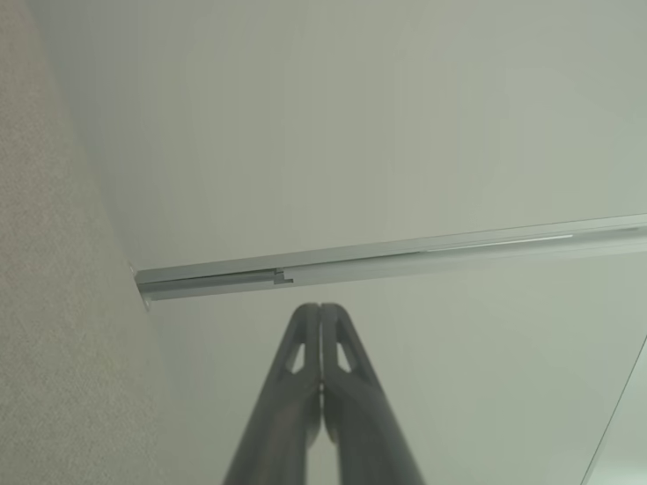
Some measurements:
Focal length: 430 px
Q: If I'm looking through this camera, how far away is pixel 586,466 (cm)? Number only.
A: 114.1
Q: I'd like to know which is nearer the camera: pixel 644,101 or pixel 18,135.
A: pixel 18,135
Q: Camera-to-pixel 555,201 range (cm)? Number only.
A: 73.9
